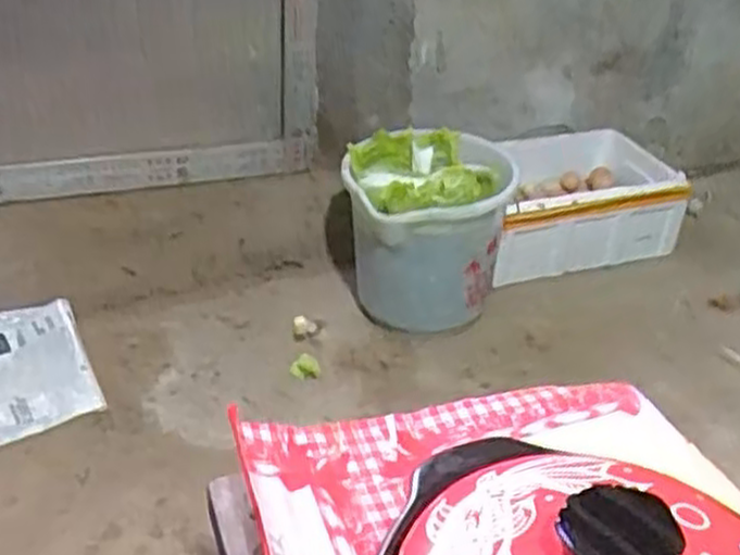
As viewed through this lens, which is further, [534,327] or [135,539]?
[534,327]

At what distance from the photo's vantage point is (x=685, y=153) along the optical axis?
6.439 feet

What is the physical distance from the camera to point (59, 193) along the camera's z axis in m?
1.432

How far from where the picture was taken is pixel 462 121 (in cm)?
161.2

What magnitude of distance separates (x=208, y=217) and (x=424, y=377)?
481 millimetres

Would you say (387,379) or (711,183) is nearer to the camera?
(387,379)

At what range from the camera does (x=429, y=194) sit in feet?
4.021

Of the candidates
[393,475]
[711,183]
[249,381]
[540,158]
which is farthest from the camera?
[711,183]

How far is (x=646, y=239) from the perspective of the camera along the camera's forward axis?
62.44 inches

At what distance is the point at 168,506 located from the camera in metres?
1.065

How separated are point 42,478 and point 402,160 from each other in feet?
2.393

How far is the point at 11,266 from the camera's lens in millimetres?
1316

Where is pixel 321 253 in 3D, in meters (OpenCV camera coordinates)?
(-0.085, -0.042, 1.516)

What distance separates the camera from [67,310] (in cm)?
133.1

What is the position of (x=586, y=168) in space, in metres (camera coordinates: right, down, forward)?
(0.418, -0.210, 1.671)

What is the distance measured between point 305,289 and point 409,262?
27.6 centimetres

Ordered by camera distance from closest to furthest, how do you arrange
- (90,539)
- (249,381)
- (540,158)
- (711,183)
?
(90,539), (249,381), (540,158), (711,183)

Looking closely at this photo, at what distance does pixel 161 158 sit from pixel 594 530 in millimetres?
1210

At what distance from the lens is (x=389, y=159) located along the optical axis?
4.699ft

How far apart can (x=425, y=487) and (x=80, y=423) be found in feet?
2.482

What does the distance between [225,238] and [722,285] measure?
0.884 meters

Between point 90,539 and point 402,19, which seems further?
point 402,19

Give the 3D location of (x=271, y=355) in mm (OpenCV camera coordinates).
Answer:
(-153, 121, 1346)
